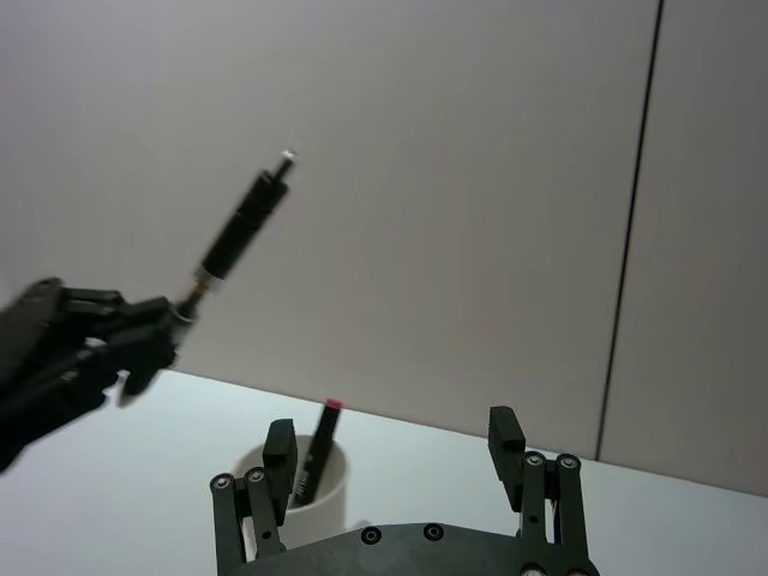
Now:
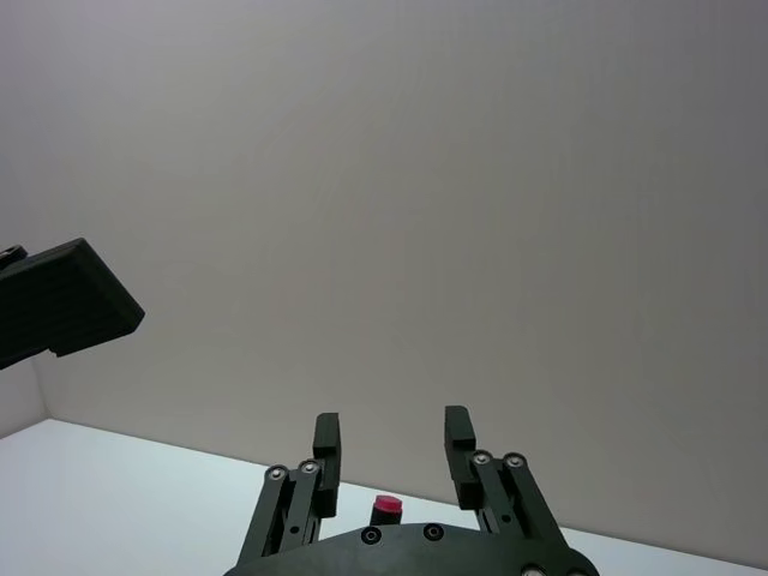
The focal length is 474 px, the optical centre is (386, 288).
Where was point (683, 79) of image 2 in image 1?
[520, 72]
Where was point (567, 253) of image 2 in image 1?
[431, 199]
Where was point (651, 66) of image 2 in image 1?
[499, 58]
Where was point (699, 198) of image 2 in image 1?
[524, 165]
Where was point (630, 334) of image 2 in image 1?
[472, 263]
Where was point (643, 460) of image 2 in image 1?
[476, 355]
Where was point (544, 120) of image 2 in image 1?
[418, 91]
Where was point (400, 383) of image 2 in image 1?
[299, 296]
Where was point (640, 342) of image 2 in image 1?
[478, 270]
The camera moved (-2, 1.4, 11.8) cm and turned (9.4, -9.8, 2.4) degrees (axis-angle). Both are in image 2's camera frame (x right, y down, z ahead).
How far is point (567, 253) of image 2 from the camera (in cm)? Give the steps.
In image 1: (431, 199)
Lens distortion: small
With the camera's turn undone = (431, 199) rotated by (-9.4, 9.8, -2.4) degrees = (511, 273)
Parallax in x = 511 - 567 = -56 px
Pixels from centre = 511 - 386 = 125 px
Depth = (focal length * move right - pixels from centre * move ahead) / parallax = (474 * (-2) - 125 * 11.8) / (-56) = (-948 - 1475) / (-56) = -2423 / (-56) = 43.3 cm
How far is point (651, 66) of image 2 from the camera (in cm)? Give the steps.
In image 1: (499, 58)
Lens distortion: small
With the camera's turn undone = (499, 58) rotated by (-9.4, 9.8, -2.4) degrees = (570, 132)
Parallax in x = 570 - 651 = -81 px
Pixels from centre = 570 - 386 = 184 px
Depth = (focal length * move right - pixels from centre * move ahead) / parallax = (474 * (-2) - 184 * 11.8) / (-81) = (-948 - 2171.2) / (-81) = -3119.2 / (-81) = 38.5 cm
